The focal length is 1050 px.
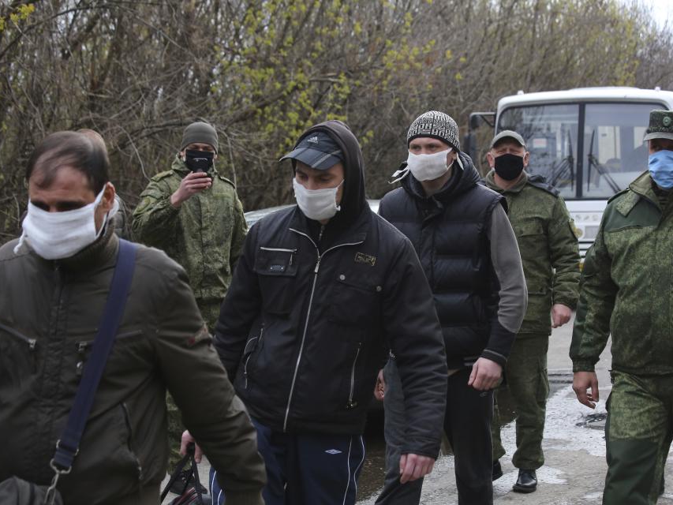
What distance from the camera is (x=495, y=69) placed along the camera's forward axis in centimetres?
2271

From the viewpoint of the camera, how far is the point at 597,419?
7954mm

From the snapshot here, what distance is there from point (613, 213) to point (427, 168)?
89 cm

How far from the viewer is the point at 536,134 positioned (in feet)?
49.6

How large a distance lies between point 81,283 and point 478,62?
19.8 m

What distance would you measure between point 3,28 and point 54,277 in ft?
22.2

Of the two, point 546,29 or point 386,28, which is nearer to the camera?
point 386,28

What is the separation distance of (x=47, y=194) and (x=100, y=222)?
147 millimetres

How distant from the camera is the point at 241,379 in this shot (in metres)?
3.90

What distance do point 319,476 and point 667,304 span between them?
166 cm

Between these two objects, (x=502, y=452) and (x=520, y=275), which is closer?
(x=520, y=275)

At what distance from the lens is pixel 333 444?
3.75m

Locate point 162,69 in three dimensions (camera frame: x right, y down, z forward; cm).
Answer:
(-205, -217, 1242)

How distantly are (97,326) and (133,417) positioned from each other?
0.25 m

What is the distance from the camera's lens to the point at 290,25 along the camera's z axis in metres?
14.6

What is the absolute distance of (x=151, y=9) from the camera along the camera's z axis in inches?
472

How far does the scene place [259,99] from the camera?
13872mm

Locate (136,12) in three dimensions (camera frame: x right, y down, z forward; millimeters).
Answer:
(-2131, -2555, 11166)

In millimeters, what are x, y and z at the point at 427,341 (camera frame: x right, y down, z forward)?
(331, 324, 3833)

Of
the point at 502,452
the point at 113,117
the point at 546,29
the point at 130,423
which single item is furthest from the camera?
the point at 546,29

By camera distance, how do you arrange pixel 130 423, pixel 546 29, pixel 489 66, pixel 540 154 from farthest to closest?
pixel 546 29, pixel 489 66, pixel 540 154, pixel 130 423

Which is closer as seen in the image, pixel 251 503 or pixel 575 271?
pixel 251 503

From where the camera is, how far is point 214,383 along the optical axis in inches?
110
